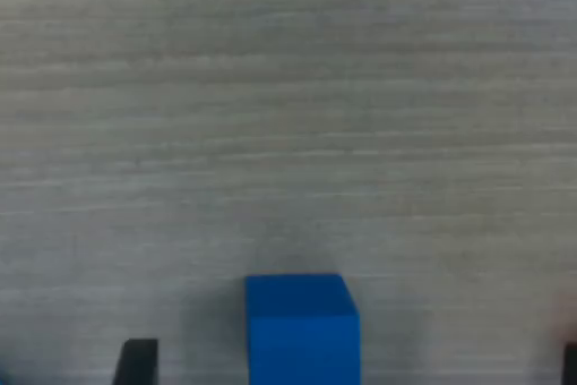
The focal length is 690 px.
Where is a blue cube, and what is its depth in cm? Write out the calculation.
Location: (303, 327)
Edge pixels: (248, 330), (359, 330)
Apparent span = 359 - 248 = 111 px
Physical span ≈ 2.5 cm
Distance from the camera = focal length · physical span / apparent span = 690 · 2.5 / 111 = 15.5 cm
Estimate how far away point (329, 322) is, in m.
0.16
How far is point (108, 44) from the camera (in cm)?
17.2
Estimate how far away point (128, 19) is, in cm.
17.0
